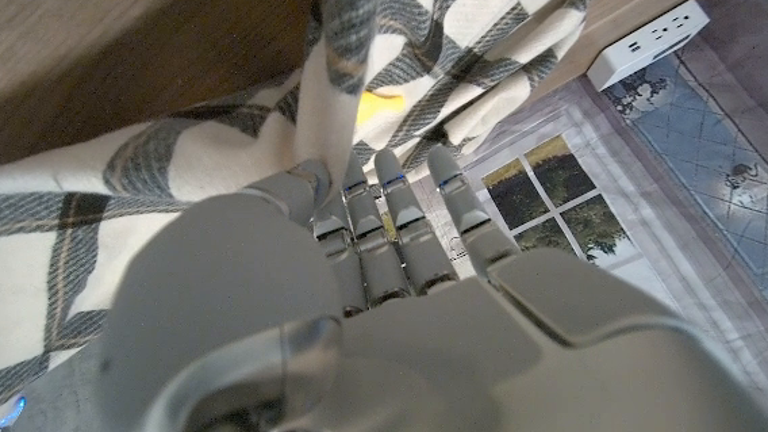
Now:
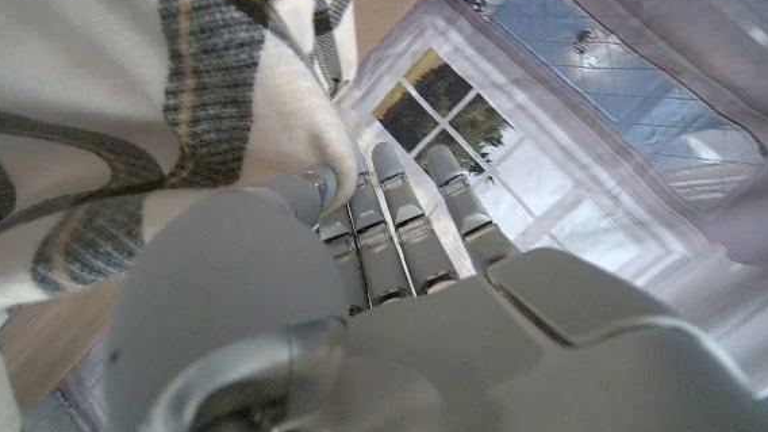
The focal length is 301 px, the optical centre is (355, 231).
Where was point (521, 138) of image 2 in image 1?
[637, 254]
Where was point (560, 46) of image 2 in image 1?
[709, 173]
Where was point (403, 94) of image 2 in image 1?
[519, 171]
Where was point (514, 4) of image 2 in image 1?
[664, 115]
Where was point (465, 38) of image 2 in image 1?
[600, 136]
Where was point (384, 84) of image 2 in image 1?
[502, 157]
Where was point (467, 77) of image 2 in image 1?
[591, 175]
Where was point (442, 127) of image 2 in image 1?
[552, 216]
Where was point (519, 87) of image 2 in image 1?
[648, 202]
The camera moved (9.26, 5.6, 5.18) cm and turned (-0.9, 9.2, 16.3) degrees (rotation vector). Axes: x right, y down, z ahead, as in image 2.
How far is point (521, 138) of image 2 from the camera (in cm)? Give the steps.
Match in image 1: (637, 254)
Lens distortion: small, but non-square pixels can throw off triangulation
Depth ≈ 55.2 cm
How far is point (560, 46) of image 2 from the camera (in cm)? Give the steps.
Match in image 1: (709, 173)
Lens distortion: small, but non-square pixels can throw off triangulation
Depth ≈ 54.9 cm
